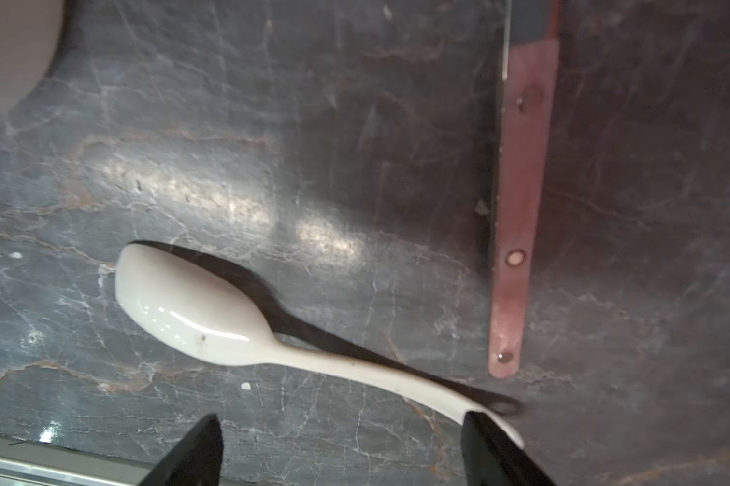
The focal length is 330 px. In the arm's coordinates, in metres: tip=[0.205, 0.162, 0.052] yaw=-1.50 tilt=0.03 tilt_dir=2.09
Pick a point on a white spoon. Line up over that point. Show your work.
White spoon: at (181, 302)
Where the gripper would land: (348, 326)
Error right in the picture ≈ -0.059 m
Error up in the picture ≈ 0.020 m
Picture right, in the arm's axes = (cos(yaw), sin(yaw)) = (cos(-1.50), sin(-1.50)) = (0.071, -0.997)
Picture up, in the arm's axes = (-sin(yaw), cos(yaw)) = (0.997, 0.071)
Move = error right · picture right + error up · picture up = -0.059 · (0.071, -0.997) + 0.020 · (0.997, 0.071) = (0.016, 0.060) m
Goal = tip + move = (0.205, 0.162) + (0.016, 0.060) = (0.221, 0.222) m
Distance to move = √(0.016² + 0.060²) = 0.062 m
Lined up already (within 0.02 m)? 0.062 ≥ 0.02, so no
